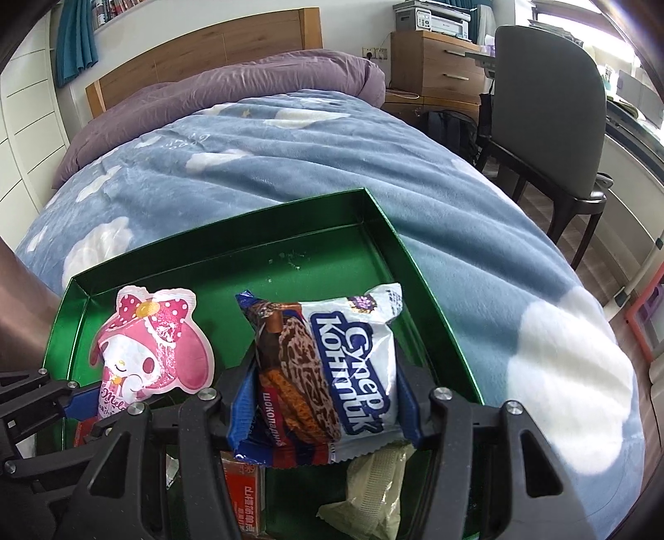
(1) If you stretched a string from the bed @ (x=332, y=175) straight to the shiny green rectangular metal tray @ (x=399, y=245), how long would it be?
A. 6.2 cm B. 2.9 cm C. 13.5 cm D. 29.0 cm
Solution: C.
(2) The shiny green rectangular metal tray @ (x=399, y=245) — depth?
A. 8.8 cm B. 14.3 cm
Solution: B.
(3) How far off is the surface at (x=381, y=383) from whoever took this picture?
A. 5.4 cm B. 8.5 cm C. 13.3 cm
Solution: B.
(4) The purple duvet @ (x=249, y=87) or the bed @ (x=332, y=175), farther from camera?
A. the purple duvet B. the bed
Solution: A.
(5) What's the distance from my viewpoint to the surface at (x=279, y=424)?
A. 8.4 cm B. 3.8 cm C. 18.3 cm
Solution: A.
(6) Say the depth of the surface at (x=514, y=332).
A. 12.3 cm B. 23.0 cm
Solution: A.
